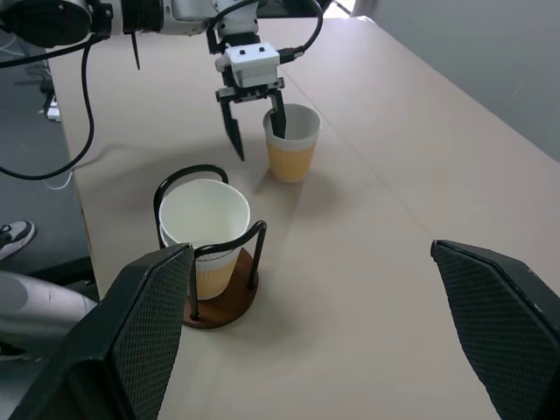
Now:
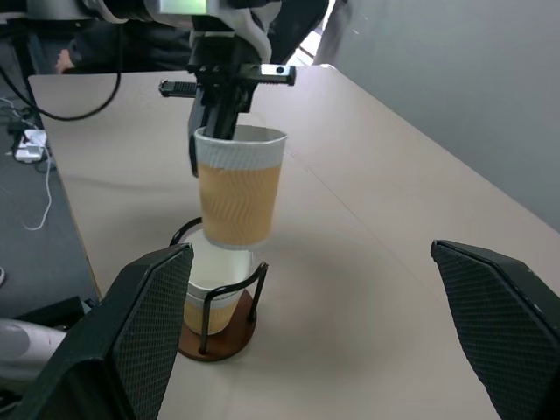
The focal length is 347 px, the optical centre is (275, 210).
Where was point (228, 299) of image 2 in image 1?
[223, 259]
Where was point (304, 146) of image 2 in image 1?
[330, 103]
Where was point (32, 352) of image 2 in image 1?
[30, 307]
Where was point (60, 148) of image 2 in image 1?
[65, 94]
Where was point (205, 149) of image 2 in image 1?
moved
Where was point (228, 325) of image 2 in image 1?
[227, 289]
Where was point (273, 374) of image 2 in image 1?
[272, 348]
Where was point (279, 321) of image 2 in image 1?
[284, 290]
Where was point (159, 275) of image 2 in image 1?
on the gripper
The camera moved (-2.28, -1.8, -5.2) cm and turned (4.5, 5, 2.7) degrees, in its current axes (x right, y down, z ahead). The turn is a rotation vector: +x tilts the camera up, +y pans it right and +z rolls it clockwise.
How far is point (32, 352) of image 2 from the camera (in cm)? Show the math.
In image 1: (30, 307)
Lens distortion: small
Without the rotation = (30, 307) rotated by (-4.5, -5, -2.7) degrees = (-20, 359)
Parallax in x = -20 - 32 = -52 px
Pixels from centre = -20 - 275 = -295 px
Depth = (focal length * move right - pixels from centre * move ahead) / parallax = (347 * (-2.28) - (-295) * (-5.2)) / (-52) = (-791.16 - 1534) / (-52) = -2325.16 / (-52) = 44.7 cm
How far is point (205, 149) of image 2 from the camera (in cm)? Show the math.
In image 1: it moved, so can't triangulate
Depth by eye: about 24.2 cm
